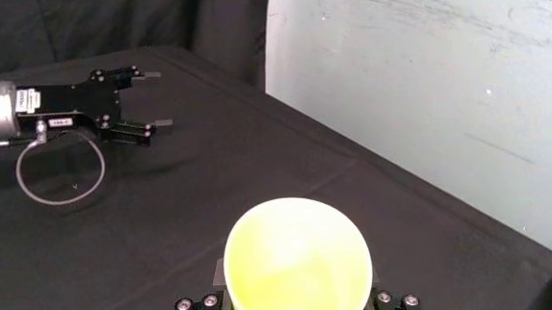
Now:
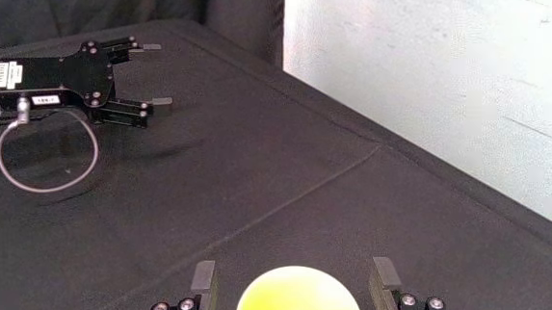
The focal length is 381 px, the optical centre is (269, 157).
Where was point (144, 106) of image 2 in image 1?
[147, 127]
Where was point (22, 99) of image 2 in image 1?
[40, 122]
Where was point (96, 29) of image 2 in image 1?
[91, 55]
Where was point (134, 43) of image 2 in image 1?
[136, 71]
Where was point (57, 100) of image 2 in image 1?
[70, 122]
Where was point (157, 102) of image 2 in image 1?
[160, 123]
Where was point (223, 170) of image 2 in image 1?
[216, 183]
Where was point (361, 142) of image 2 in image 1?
[338, 157]
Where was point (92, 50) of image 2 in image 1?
[100, 78]
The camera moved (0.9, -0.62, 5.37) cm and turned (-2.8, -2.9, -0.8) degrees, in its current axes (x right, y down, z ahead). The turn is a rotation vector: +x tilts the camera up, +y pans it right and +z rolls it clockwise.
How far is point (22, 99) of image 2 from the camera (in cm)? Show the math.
Same point in image 1: (40, 122)
Lens distortion: small
Without the rotation = (40, 122) rotated by (2.8, 2.9, 0.8) degrees = (65, 101)
Parallax in x = 65 − 22 = 43 px
Pixels from centre = 65 − 269 = -204 px
Depth = (focal length × move right − pixels from centre × move ahead) / parallax = (381 × 0.9 − (-204) × 5.37) / 43 = (342.9 − (-1095.48)) / 43 = 1438.38 / 43 = 33.5 cm
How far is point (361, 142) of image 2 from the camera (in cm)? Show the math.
Same point in image 1: (338, 157)
Lens distortion: small
Without the rotation = (338, 157) rotated by (2.8, 2.9, 0.8) degrees = (358, 139)
Parallax in x = 358 − 361 = -3 px, too small to triangulate
Depth by eye ≈ 47.2 cm
